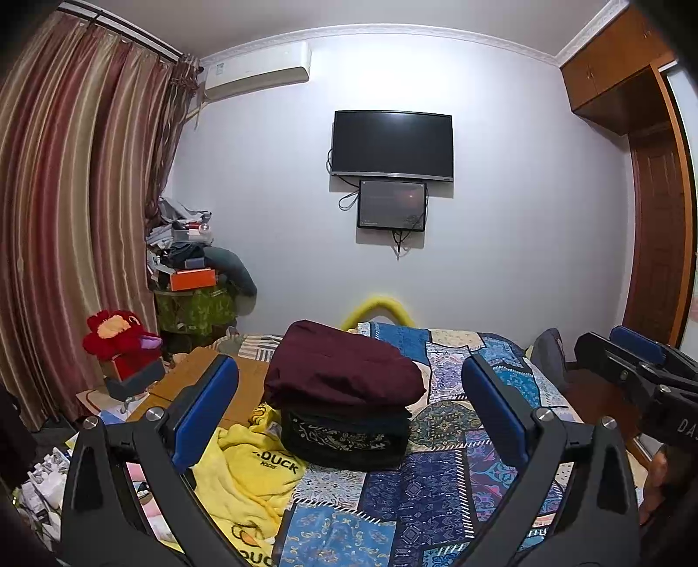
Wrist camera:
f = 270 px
Estimate the distance from the camera to the point at (x=553, y=288).
A: 0.32 m
B: 1.43 m
C: 3.05 m
D: 0.68 m
Answer: B
Which is closer to the camera if you compare the TV at (x=393, y=147) and the patchwork bedspread at (x=427, y=493)?
A: the TV
B: the patchwork bedspread
Answer: B
Give me the range from the camera to the folded maroon garment at (x=345, y=370).
A: 0.15 m
B: 0.43 m
C: 0.26 m
Answer: B
Please tell me the depth of the crumpled yellow garment at (x=248, y=484) as seen from the camera.
A: 0.59 m
B: 0.34 m
Answer: B
Along the viewing direction, how far away is the point at (x=482, y=491)?
A: 0.16 m
B: 0.32 m
C: 0.08 m
D: 0.04 m
Answer: B
What's the depth of the point at (x=348, y=248) in this frame?
A: 1.55 m
B: 1.07 m
C: 2.25 m
Answer: A
Estimate the distance that separates the crumpled yellow garment at (x=248, y=484) and the patchwork bedspread at (x=427, y=493).
A: 0.44 m
B: 0.31 m
C: 0.22 m
Answer: B
